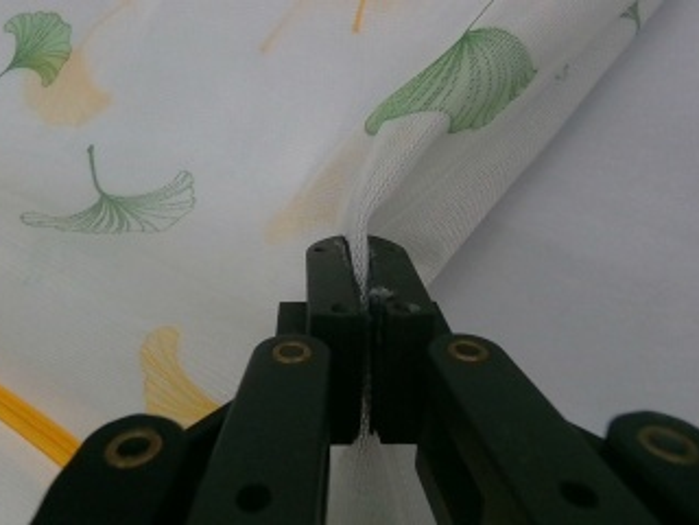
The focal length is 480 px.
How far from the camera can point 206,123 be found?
0.187 metres

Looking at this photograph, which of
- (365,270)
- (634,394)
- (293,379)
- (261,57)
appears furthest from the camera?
(261,57)

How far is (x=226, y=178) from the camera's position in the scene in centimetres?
17.7

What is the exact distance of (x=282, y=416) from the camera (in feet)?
0.195

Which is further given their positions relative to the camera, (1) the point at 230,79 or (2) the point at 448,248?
(1) the point at 230,79

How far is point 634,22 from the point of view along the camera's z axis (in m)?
0.150

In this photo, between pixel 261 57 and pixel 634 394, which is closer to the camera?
pixel 634 394

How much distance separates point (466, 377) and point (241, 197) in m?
0.126

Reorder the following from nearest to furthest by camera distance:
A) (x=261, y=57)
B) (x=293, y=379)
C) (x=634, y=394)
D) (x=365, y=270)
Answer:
(x=293, y=379)
(x=365, y=270)
(x=634, y=394)
(x=261, y=57)

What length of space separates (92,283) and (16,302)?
0.031 meters

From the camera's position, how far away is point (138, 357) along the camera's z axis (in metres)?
0.155

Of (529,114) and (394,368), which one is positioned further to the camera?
(529,114)

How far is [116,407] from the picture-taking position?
15.0cm

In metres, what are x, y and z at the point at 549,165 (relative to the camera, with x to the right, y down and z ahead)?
(0.059, -0.029, 0.144)

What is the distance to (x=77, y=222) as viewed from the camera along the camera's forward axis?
183 mm

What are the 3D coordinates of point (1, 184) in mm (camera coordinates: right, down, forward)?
(-150, -33, 195)

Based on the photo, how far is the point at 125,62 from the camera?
0.202 metres

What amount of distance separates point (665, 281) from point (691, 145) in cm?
4.3

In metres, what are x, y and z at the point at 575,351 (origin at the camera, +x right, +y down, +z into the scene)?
(0.061, 0.024, 0.131)

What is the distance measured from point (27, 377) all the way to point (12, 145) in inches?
4.27

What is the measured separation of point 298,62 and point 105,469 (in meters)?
0.169

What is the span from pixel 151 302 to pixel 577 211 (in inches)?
5.56

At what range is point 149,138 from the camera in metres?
0.190
